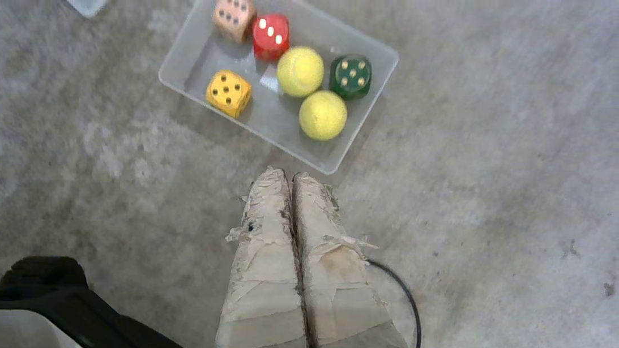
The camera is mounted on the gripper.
Input: Would the yellow die at (227, 89) make it through a 40mm-wide passage? True or false?
Output: False.
Input: What's the dark green die at (350, 69)'s width?
Output: About 53mm.
Input: How far do you reckon the brown wooden die at (232, 20) is from the yellow die at (227, 89)?
Output: About 90mm.
